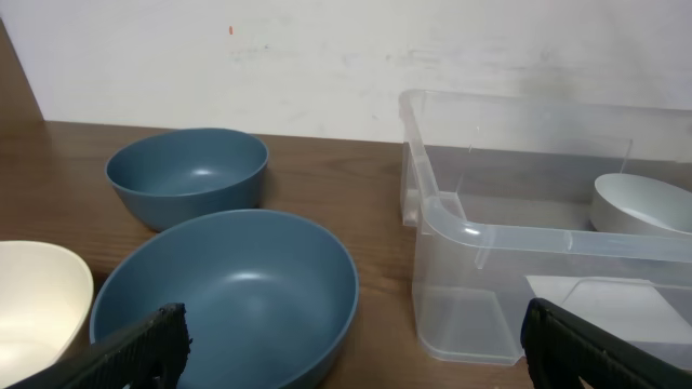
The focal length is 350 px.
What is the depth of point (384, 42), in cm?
52.6
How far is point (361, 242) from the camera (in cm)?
38.4
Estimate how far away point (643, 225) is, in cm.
33.5
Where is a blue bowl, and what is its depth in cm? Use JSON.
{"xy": [186, 174], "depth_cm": 46.2}
